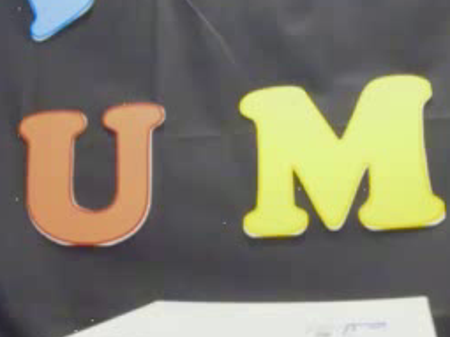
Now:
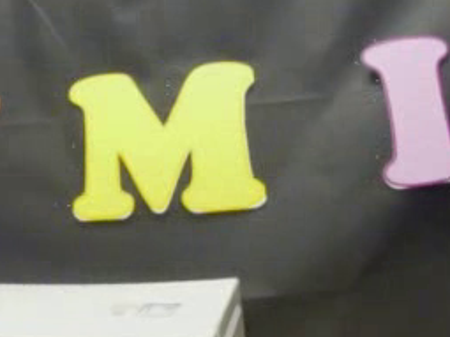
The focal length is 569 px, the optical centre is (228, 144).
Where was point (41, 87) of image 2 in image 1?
[210, 99]
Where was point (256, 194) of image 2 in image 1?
[435, 211]
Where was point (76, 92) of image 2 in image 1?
[247, 105]
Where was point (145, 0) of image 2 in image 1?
[315, 11]
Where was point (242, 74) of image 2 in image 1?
[419, 88]
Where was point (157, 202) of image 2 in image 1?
[333, 217]
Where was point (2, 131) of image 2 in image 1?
[169, 144]
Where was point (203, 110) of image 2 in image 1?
[380, 124]
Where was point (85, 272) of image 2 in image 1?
[257, 289]
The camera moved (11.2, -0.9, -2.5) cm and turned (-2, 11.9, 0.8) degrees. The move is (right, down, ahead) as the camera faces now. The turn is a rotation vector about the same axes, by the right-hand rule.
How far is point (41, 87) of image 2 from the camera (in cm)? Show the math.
In image 1: (210, 99)
Lens distortion: too large to triangulate
Estimated depth ≈ 105.7 cm
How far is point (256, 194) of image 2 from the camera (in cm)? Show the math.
In image 1: (435, 211)
Lens distortion: too large to triangulate
Estimated depth ≈ 99.1 cm
